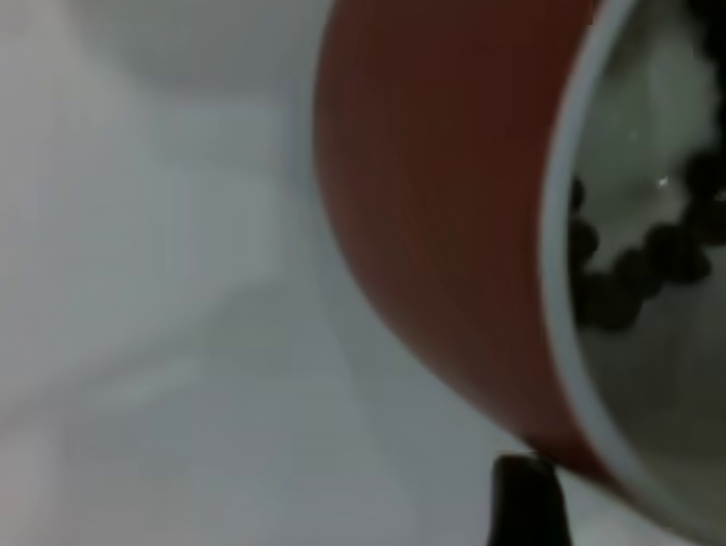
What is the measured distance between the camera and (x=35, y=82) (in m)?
0.152

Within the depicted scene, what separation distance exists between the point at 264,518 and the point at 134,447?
0.093ft

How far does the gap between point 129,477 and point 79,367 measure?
23mm

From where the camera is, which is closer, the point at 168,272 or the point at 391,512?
the point at 168,272

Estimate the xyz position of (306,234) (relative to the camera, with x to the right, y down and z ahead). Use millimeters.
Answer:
(-10, -7, 168)

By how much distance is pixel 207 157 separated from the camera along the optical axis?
16.1cm

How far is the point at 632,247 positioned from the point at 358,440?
0.216 feet

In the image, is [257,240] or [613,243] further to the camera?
[613,243]

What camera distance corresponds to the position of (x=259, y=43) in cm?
15.8

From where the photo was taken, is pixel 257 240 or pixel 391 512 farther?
pixel 391 512

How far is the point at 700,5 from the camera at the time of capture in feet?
0.583

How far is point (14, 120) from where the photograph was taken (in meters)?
0.153

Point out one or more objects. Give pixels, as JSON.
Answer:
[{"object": "cup", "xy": [439, 156]}]

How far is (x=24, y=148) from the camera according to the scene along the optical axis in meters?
0.154

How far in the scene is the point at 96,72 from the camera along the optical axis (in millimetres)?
154

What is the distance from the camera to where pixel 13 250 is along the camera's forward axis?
0.519 feet

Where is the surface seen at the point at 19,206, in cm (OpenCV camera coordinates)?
(-5.6, -1.1, 15.7)

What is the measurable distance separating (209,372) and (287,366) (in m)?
0.014
